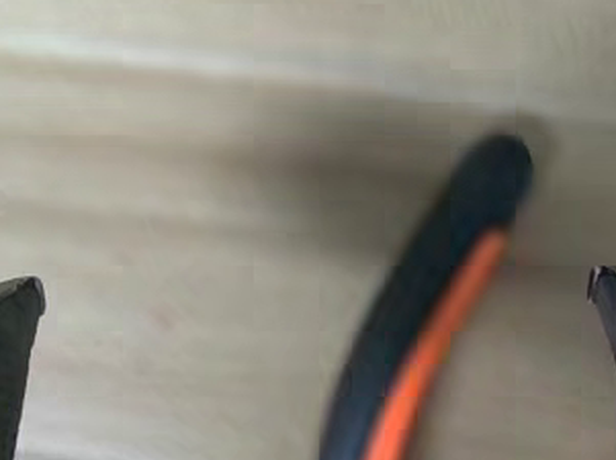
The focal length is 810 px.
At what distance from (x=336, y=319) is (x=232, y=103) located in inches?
1.87

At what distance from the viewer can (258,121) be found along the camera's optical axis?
0.160 m

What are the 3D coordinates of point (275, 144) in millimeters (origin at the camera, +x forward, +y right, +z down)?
(159, -7, -17)

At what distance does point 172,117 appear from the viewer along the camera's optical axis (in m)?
0.160

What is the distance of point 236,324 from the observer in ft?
0.508

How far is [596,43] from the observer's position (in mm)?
163

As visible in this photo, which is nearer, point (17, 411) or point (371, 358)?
point (17, 411)

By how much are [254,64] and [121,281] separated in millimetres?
51

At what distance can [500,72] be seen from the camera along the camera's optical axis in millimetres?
162

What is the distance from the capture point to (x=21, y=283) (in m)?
0.097

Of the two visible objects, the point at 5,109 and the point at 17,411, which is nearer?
the point at 17,411

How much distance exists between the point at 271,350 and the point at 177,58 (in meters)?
0.061

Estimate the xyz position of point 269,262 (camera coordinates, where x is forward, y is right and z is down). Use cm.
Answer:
(15.6, -0.8, 0.6)

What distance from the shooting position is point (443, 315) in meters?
0.147

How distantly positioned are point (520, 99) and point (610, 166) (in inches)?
0.84

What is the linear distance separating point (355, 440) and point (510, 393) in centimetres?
3.1

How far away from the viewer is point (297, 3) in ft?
0.536

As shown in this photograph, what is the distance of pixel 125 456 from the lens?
15.2cm

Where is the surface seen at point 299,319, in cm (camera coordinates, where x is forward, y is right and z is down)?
(15.5, -0.2, 1.7)
